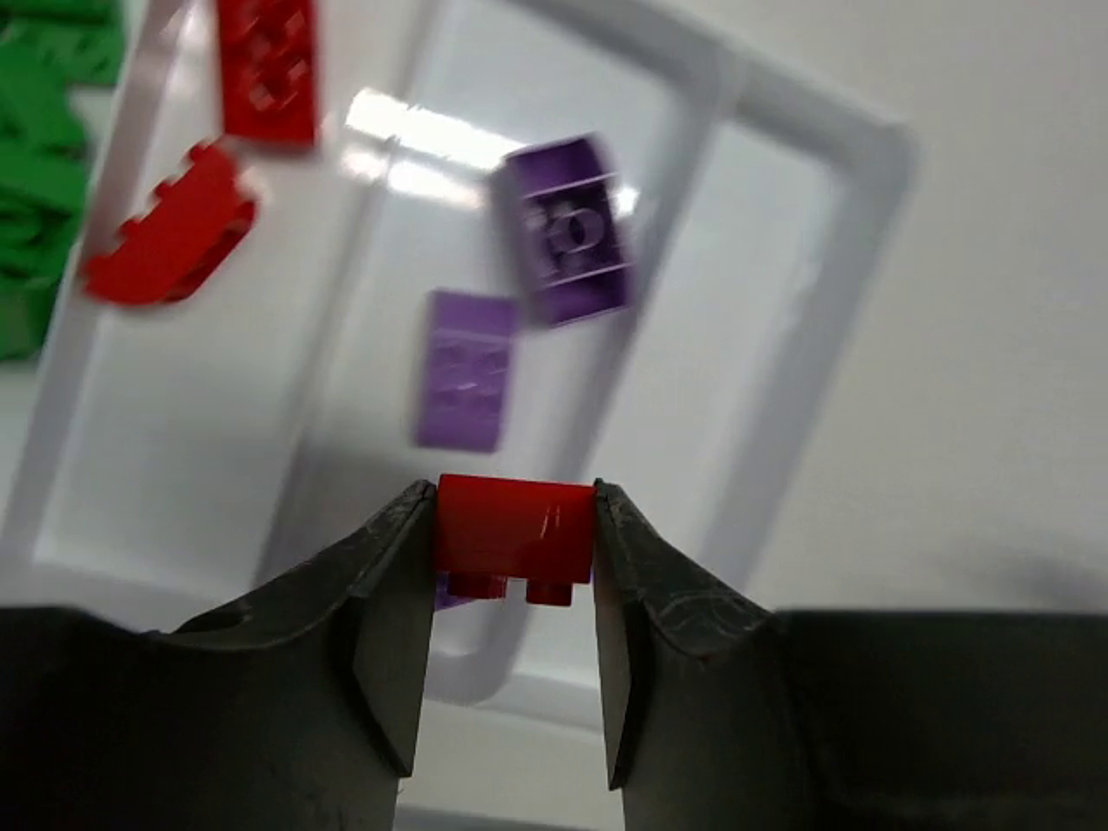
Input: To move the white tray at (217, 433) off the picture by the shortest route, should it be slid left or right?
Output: Left
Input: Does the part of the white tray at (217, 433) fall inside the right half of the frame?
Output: No
